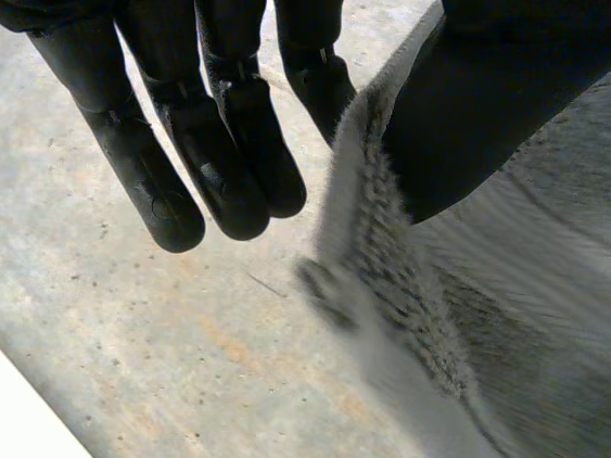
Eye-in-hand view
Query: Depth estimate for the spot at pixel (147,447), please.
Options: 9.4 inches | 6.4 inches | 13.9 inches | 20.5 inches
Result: 20.5 inches
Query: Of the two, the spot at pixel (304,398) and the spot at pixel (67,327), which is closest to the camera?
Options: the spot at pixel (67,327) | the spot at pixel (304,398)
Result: the spot at pixel (304,398)
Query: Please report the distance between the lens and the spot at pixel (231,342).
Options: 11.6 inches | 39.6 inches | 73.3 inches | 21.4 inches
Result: 21.4 inches
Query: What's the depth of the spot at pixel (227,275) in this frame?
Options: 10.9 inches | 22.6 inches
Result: 22.6 inches
